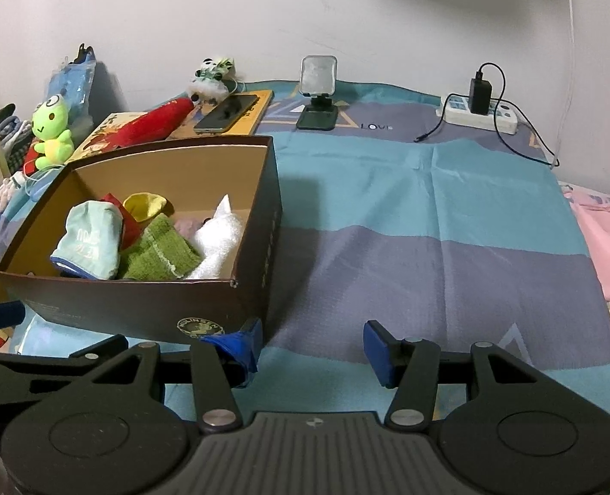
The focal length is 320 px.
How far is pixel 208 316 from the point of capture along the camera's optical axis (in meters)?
0.248

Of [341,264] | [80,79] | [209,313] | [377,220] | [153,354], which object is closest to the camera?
[153,354]

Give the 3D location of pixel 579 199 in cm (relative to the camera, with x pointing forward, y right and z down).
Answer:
(52.5, 62.8, -11.1)

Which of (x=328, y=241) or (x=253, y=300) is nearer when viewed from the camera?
(x=253, y=300)

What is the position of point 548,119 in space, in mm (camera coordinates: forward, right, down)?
(557, 583, -311)

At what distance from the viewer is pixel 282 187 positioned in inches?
17.99

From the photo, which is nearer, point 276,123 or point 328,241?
point 328,241

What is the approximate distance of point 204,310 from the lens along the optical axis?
24.1cm

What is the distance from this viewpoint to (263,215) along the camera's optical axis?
30.5cm

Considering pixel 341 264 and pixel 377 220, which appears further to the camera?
pixel 377 220

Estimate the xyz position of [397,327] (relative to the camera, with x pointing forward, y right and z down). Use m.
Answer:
(0.301, 0.091, 0.079)

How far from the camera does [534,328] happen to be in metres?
0.277

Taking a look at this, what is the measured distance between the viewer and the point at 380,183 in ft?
1.461

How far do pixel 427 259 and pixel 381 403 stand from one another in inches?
6.93

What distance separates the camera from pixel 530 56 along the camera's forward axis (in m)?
0.466

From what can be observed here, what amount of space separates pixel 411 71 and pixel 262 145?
44.7 cm

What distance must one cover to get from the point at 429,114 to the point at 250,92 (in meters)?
0.408

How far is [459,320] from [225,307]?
0.230 meters

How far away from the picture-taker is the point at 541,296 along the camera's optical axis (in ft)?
0.987

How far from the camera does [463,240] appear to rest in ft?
1.208

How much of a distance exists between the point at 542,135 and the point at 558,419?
2.711 ft

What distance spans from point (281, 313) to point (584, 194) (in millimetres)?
755

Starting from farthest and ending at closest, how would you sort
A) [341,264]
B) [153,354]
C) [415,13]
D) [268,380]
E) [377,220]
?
[415,13], [377,220], [341,264], [268,380], [153,354]
